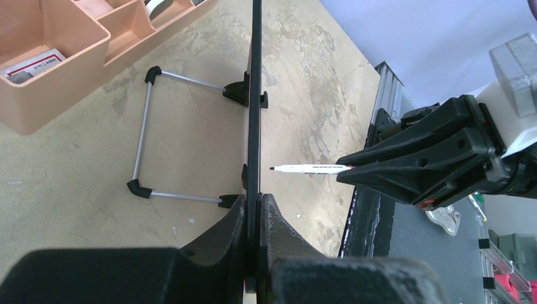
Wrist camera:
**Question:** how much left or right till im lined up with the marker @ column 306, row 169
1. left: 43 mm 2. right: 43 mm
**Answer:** 2.

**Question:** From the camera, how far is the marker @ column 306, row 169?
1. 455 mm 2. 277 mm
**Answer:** 2.

